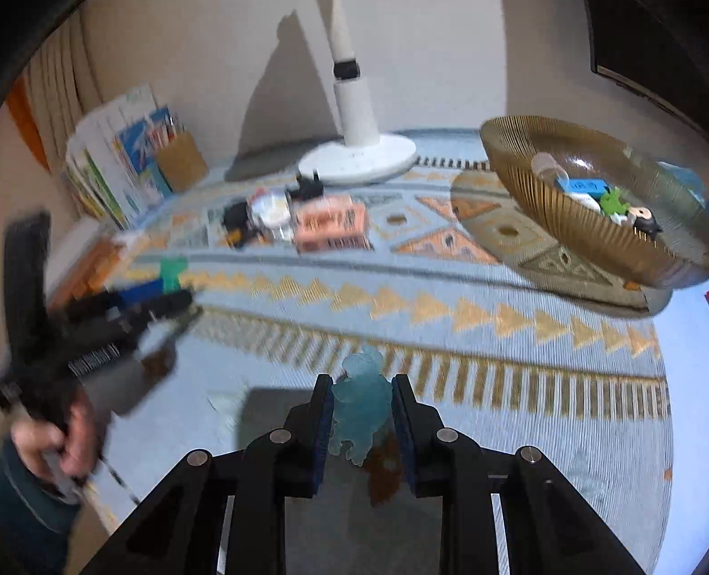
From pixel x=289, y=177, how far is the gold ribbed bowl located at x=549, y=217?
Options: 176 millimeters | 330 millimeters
330 millimeters
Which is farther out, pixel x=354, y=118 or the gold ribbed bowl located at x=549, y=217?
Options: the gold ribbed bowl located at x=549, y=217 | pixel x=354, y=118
pixel x=354, y=118
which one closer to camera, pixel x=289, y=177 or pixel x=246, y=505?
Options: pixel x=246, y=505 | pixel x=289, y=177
pixel x=246, y=505
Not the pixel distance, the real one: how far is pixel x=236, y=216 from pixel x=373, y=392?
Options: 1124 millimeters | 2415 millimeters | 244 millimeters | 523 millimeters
244 millimeters
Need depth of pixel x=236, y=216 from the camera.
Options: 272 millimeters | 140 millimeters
272 millimeters
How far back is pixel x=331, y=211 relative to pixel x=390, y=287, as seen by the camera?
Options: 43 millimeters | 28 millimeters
43 millimeters
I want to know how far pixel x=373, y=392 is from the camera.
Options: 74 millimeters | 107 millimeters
107 millimeters
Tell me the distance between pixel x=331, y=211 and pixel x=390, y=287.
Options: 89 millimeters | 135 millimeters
89 millimeters
